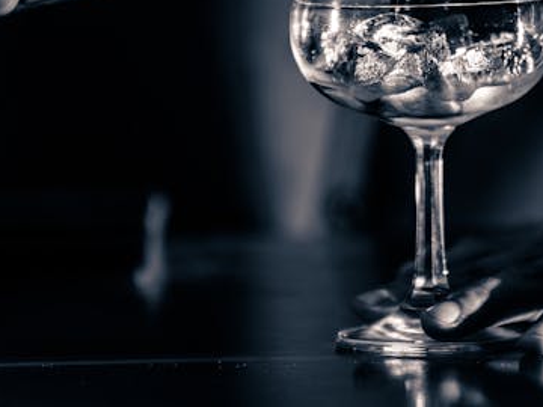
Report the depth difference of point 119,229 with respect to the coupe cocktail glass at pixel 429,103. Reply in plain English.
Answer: About 9.0 inches further away.
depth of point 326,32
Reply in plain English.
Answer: 31.3 inches, roughly.
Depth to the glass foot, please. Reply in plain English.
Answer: It's 31.1 inches away.
